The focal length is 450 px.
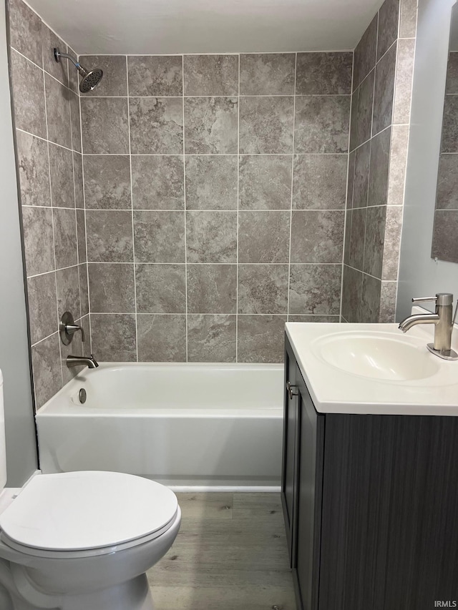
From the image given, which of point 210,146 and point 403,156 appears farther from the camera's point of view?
point 210,146

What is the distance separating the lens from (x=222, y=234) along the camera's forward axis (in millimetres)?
2844

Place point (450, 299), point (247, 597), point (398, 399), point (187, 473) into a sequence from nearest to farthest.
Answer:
point (398, 399) → point (450, 299) → point (247, 597) → point (187, 473)

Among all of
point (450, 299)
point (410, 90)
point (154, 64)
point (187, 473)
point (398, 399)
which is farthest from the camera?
point (154, 64)

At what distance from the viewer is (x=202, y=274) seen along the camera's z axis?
2.89m

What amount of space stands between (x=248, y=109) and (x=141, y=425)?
1927mm

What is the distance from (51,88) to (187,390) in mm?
1902

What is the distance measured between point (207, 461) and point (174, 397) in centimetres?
73

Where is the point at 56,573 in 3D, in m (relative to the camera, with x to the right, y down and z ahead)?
(-0.46, 0.72, 1.21)

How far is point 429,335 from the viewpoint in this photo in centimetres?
163

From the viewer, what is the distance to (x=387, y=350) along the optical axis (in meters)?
1.58

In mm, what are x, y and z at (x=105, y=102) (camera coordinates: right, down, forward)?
(-753, -1235, 2738)

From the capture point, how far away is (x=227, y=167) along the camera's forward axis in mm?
2773

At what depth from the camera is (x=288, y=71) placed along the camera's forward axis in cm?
266

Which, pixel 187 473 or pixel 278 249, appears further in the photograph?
pixel 278 249

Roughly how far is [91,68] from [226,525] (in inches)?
105

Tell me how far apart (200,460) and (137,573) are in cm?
99

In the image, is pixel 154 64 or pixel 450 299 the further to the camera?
pixel 154 64

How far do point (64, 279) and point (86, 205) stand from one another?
571 mm

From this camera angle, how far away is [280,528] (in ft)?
6.58

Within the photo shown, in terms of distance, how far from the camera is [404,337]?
159 centimetres

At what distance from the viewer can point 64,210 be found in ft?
8.43

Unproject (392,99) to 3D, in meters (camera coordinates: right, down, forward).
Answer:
(0.72, -0.90, 1.96)
